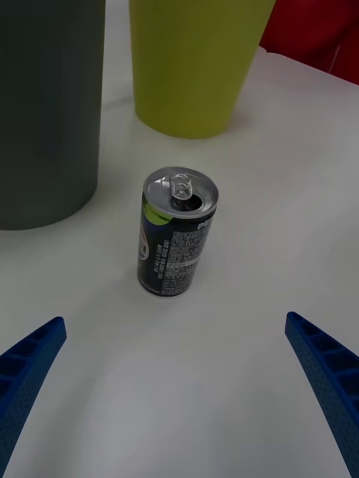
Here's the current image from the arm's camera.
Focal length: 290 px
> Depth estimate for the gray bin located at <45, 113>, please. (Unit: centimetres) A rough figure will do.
around 21 cm
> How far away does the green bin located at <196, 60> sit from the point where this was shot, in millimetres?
around 349 mm
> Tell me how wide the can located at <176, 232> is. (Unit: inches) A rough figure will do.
around 2 in
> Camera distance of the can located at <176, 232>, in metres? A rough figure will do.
around 0.19 m
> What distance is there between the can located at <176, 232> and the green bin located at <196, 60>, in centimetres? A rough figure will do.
around 26 cm
